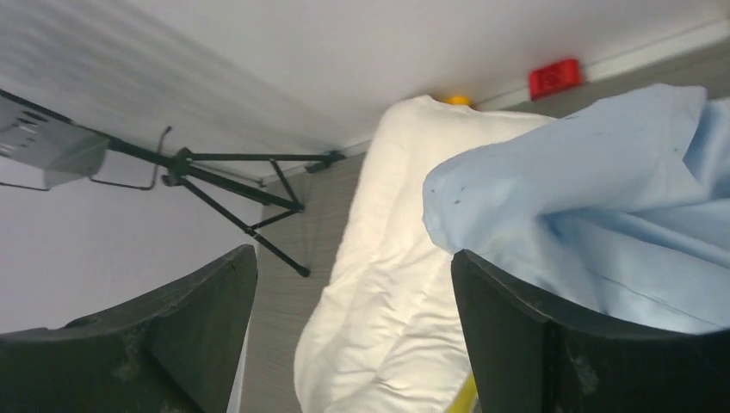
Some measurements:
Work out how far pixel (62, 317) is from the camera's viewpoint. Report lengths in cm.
approx. 71.2cm

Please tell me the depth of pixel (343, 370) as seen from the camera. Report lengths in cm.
approx. 53.6cm

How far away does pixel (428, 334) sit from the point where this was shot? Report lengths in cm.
approx. 45.2cm

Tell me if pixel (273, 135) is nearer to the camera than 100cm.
yep

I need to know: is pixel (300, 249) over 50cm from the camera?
yep

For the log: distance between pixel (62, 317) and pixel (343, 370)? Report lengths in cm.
approx. 58.1cm

